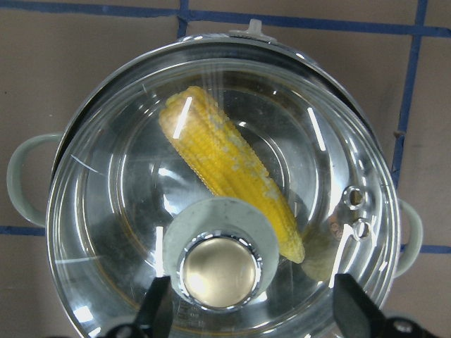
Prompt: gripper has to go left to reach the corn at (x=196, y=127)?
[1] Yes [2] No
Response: [1] Yes

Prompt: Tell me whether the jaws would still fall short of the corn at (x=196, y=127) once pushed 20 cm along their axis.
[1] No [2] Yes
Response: [1] No

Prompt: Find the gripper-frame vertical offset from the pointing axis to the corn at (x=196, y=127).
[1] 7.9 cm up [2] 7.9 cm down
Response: [1] 7.9 cm up

